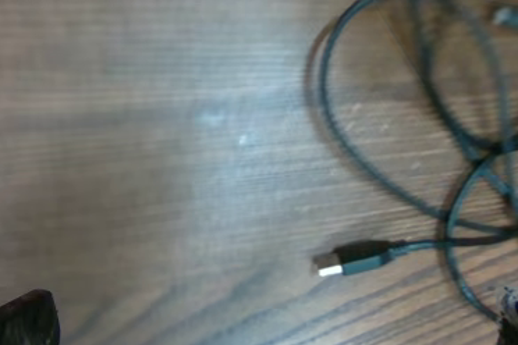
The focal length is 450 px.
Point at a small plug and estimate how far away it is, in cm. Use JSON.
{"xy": [357, 258], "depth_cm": 24.8}
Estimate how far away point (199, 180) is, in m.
0.231
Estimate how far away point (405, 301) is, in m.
0.257
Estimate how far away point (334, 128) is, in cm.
24.8
